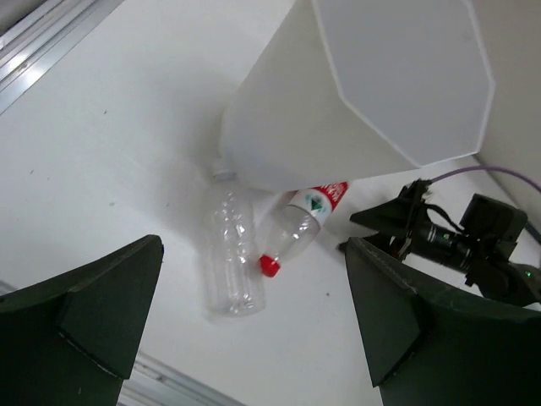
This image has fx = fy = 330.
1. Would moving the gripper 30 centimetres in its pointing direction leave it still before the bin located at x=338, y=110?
No.
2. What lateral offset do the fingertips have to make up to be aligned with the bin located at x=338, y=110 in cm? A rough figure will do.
6 centimetres right.
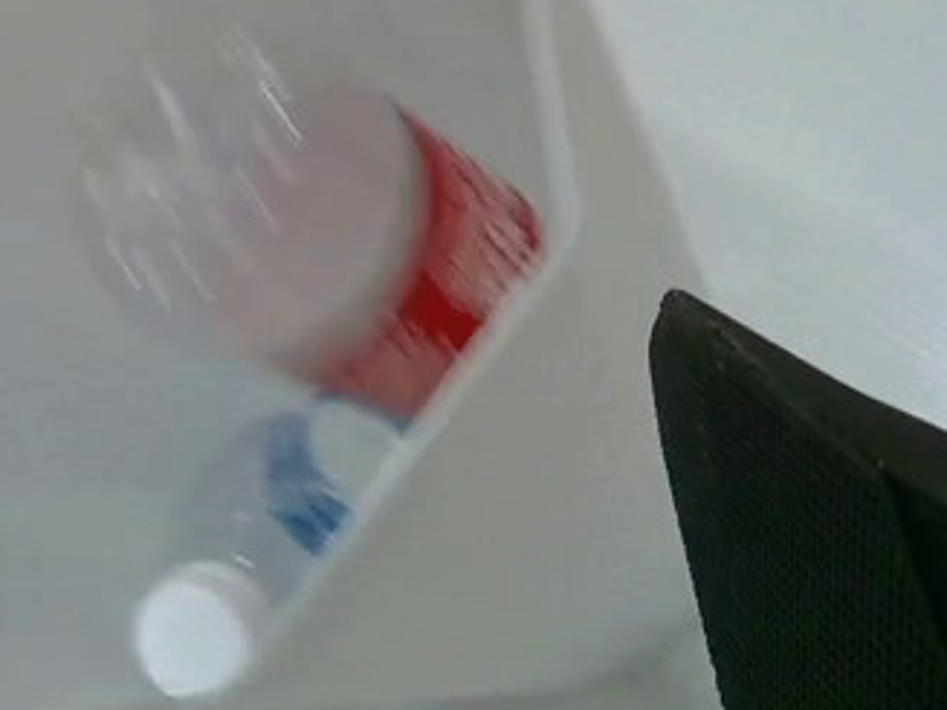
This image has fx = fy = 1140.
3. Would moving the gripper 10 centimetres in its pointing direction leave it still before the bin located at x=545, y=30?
No.
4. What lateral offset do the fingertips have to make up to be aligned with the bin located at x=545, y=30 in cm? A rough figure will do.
4 centimetres right.
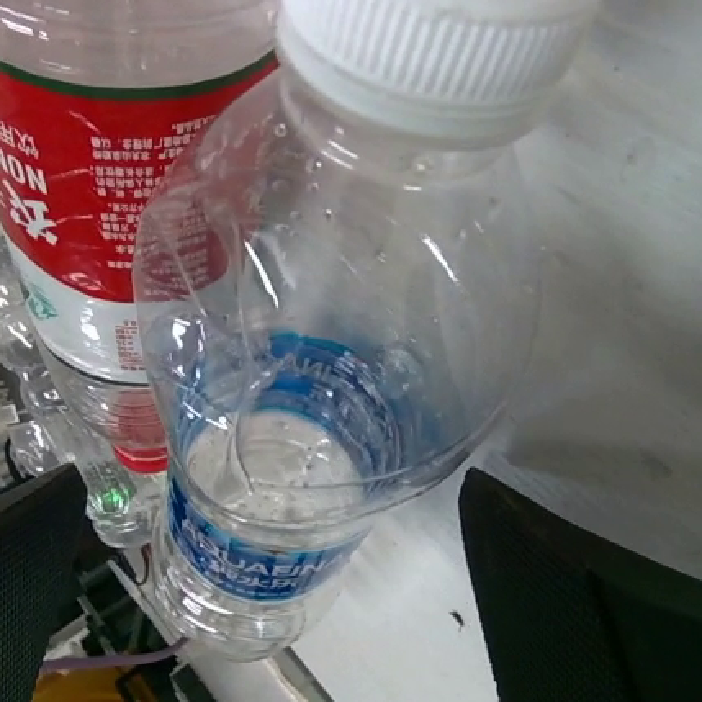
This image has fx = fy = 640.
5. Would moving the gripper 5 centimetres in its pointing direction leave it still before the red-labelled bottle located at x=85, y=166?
No.
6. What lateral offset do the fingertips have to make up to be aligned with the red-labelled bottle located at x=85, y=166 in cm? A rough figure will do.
3 centimetres left.
